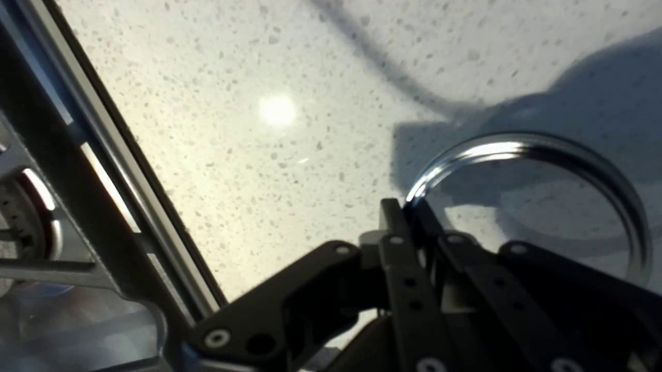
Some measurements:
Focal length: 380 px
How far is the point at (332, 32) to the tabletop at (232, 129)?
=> 7.0 centimeters
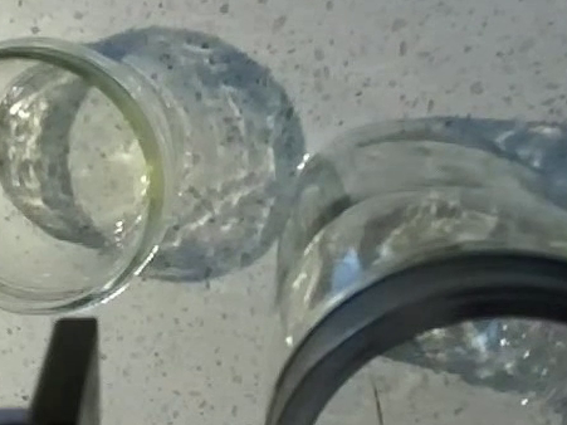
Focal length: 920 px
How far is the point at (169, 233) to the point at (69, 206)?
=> 3.8 centimeters
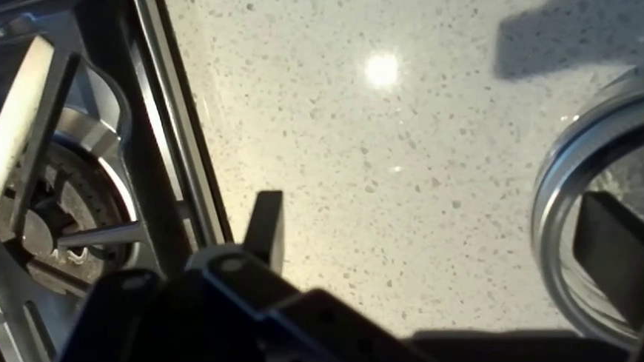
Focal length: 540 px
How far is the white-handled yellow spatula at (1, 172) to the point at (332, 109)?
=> 20.7 centimeters
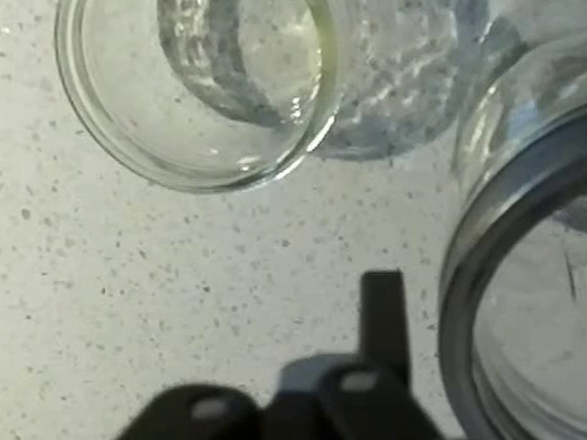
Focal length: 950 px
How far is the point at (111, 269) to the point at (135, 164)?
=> 9.5 centimeters
